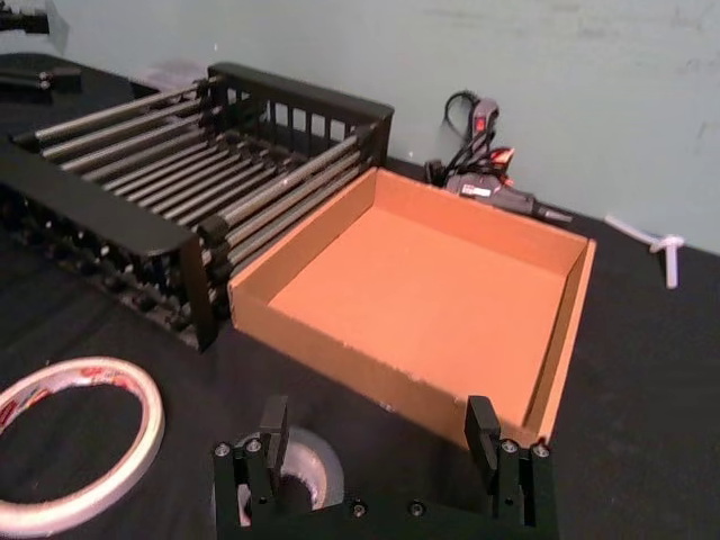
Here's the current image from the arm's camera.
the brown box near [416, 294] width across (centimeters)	20
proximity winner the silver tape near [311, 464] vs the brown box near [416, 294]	silver tape
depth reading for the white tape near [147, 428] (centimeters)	23
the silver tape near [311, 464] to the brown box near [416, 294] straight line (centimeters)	16
